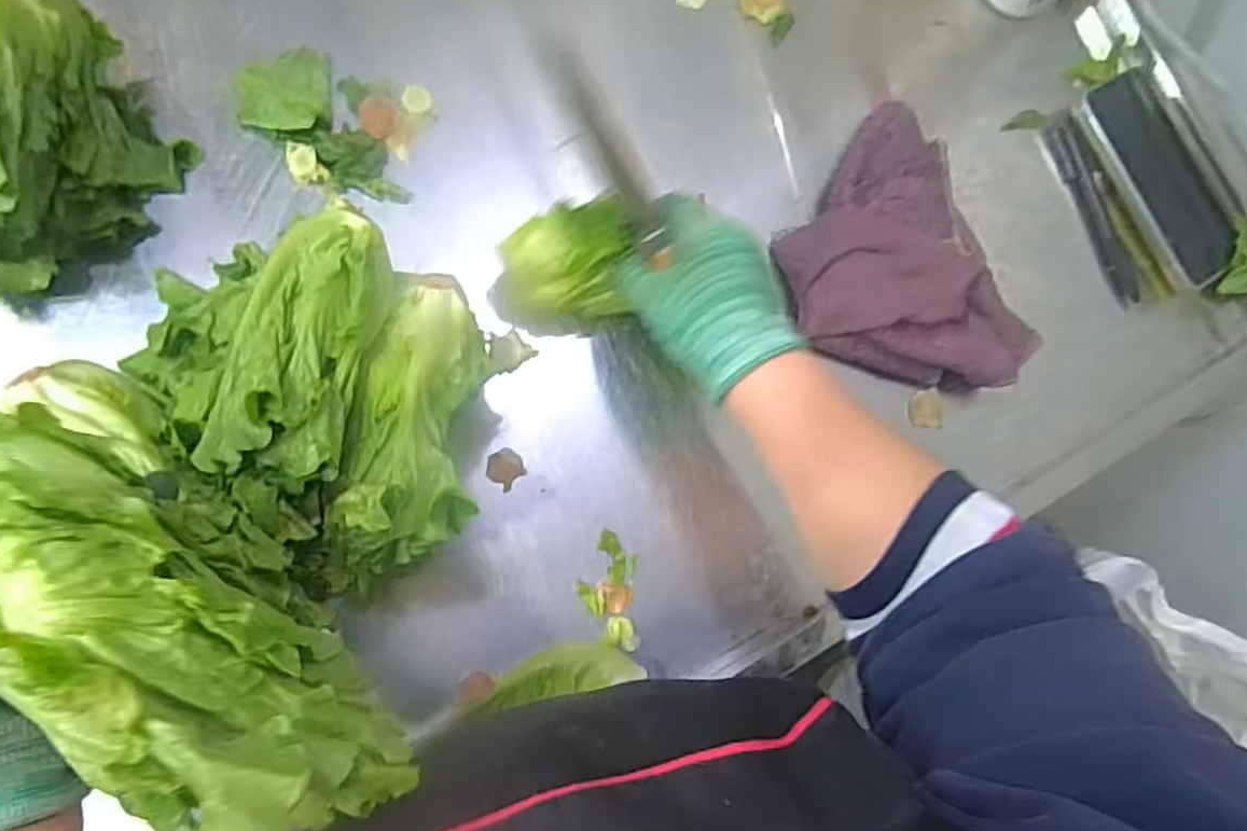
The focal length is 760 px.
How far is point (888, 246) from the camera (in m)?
0.494
